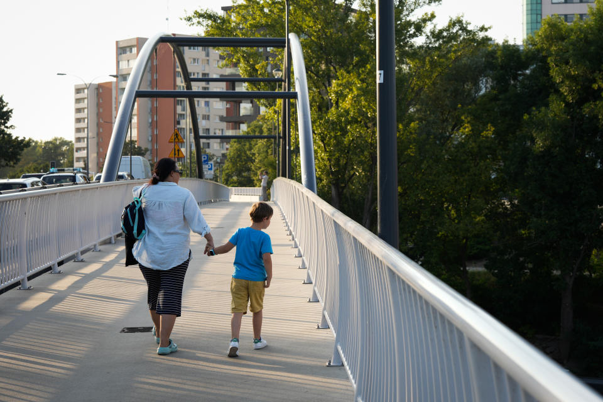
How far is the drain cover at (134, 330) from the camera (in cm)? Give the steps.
Edges: (120, 330), (153, 329)
Physical size ≈ 28.7 cm
Size in the image = √((153 − 120)² + (330 − 329)²) = 33 px
Focal length ≈ 740 px
Depth = focal length × physical size ÷ size in the image = 740 × 28.7 ÷ 33 = 643.6 cm
